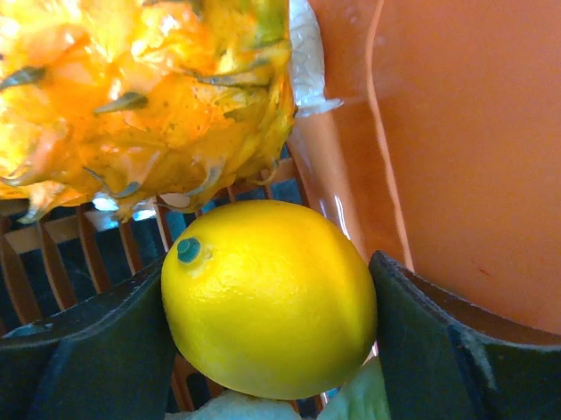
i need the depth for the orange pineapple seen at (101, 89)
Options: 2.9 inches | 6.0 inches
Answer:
2.9 inches
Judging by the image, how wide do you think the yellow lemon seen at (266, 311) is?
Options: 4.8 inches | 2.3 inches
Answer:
2.3 inches
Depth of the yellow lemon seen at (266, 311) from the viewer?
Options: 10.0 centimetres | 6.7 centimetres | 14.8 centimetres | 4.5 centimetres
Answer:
10.0 centimetres
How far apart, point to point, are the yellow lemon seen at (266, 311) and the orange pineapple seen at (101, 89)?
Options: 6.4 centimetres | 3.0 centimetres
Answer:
6.4 centimetres
